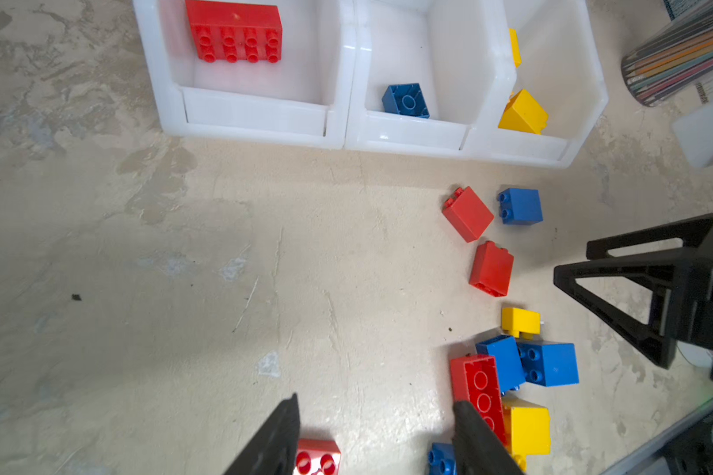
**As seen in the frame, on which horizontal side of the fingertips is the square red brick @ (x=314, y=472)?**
left

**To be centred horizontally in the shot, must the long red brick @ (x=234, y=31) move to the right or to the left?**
right

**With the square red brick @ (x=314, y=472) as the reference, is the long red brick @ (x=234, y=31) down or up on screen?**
up

